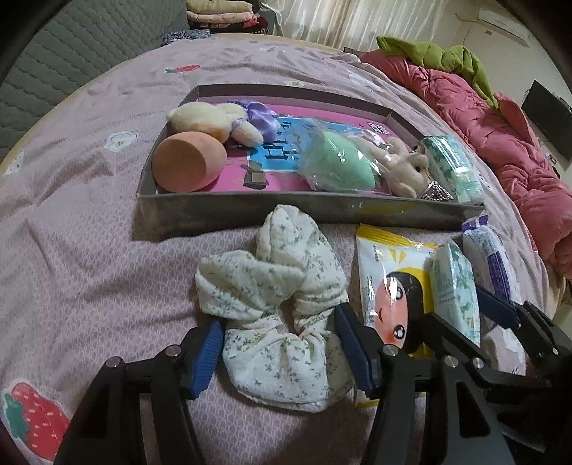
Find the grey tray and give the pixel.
(250,211)
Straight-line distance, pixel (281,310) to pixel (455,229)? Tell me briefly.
Approximately 0.190 m.
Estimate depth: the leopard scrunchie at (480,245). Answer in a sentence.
I can't see the leopard scrunchie here.
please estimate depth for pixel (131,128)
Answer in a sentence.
Pixel (131,128) sits about 0.170 m away.
